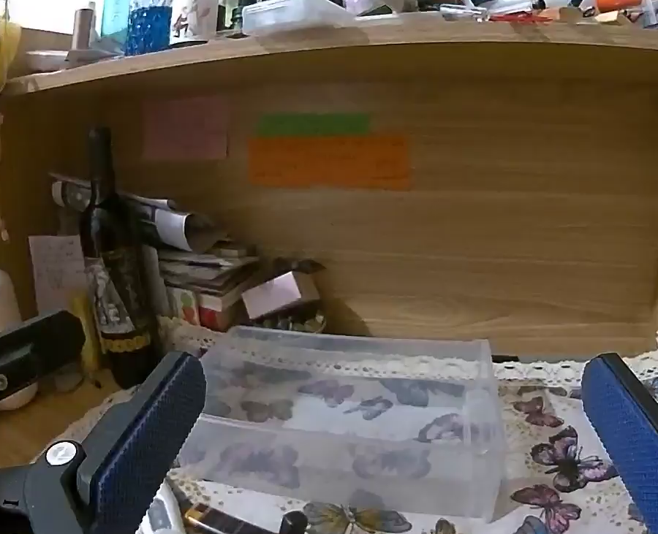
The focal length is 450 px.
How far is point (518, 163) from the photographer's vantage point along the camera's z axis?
0.469m

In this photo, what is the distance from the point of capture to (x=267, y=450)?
30.7 cm

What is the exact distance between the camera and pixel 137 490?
0.077m

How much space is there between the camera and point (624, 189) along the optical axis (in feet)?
1.428

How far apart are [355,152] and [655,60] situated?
34.7 cm

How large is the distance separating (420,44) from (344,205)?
28.1cm

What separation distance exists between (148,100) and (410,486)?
58.4 centimetres

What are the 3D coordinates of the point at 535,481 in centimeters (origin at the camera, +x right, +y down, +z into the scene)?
(15.9, 17.7, 30.6)

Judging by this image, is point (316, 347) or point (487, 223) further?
point (487, 223)

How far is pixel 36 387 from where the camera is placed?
0.451m

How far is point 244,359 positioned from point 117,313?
0.503ft

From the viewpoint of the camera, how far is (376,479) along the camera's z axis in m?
0.292

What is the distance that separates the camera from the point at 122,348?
0.466 m

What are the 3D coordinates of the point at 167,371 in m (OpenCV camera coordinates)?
(-0.038, 0.024, 0.098)

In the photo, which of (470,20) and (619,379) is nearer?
(619,379)

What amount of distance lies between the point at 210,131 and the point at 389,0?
365 millimetres

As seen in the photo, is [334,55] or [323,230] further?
[323,230]

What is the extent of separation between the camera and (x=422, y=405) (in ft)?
1.427

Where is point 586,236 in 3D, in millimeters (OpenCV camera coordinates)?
(300, -33, 466)

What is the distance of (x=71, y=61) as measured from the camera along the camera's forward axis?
38.1 centimetres

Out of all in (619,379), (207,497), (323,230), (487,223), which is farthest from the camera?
(323,230)

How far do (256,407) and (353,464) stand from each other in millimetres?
175

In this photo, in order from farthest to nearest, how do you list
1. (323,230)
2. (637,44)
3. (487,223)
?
1. (323,230)
2. (487,223)
3. (637,44)
